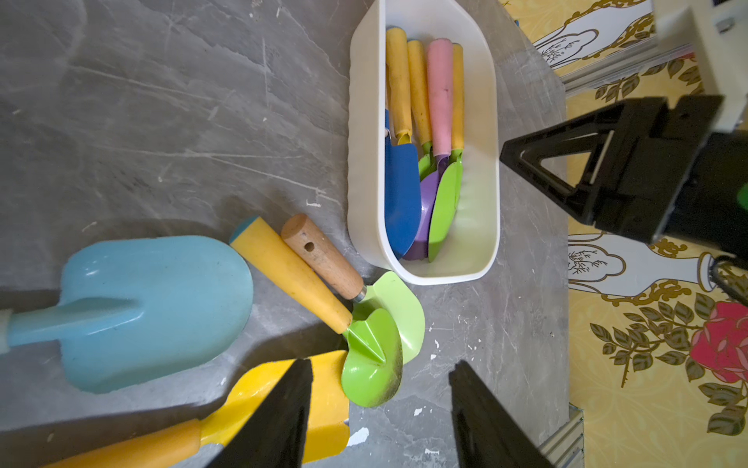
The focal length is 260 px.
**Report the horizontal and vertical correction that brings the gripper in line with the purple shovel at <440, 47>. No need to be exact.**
right 60 millimetres, then up 118 millimetres

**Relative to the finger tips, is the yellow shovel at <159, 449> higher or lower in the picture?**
lower

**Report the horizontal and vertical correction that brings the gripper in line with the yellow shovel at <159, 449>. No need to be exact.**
left 115 millimetres, then down 74 millimetres

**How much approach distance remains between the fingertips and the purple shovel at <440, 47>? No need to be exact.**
about 223 millimetres

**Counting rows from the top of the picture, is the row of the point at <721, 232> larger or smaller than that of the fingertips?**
smaller

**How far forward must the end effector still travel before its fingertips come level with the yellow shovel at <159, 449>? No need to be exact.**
about 12 millimetres

